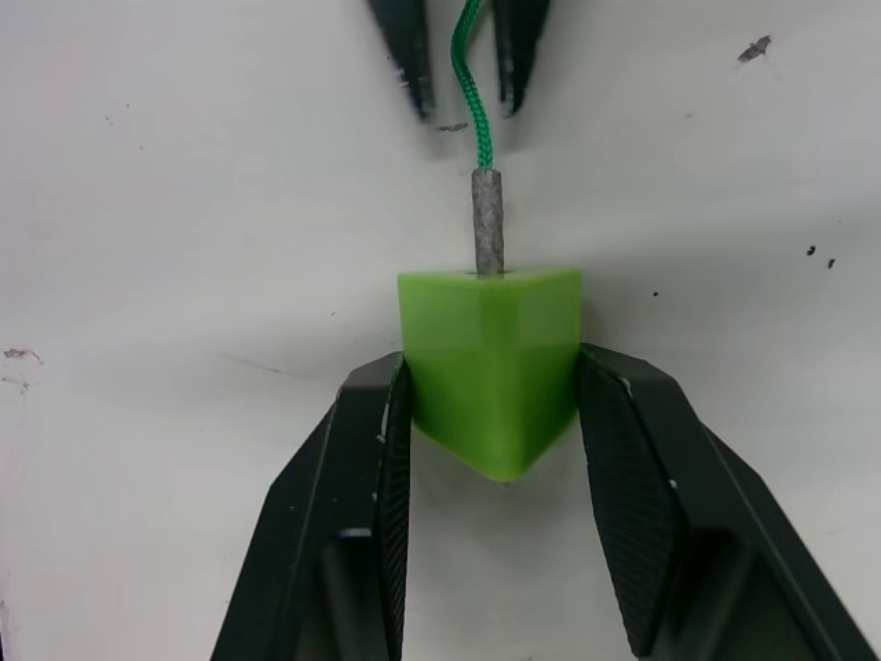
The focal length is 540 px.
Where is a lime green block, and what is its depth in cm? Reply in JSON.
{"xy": [492, 365], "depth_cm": 8.0}
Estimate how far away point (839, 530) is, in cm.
9.4
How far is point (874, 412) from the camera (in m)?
0.095
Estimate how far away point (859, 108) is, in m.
0.097
